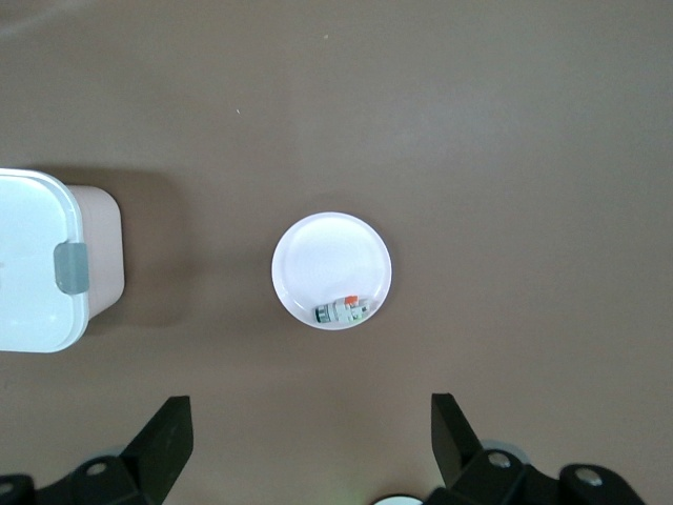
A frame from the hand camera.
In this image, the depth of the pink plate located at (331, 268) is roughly 0.634 meters.
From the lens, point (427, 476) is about 0.692 meters away.
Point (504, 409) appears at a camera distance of 0.660 meters.
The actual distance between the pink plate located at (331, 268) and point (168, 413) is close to 0.505 meters.
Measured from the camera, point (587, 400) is 0.646 meters away.
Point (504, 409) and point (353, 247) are 0.363 meters apart.
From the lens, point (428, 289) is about 0.635 meters away.
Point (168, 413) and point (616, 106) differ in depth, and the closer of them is point (168, 413).
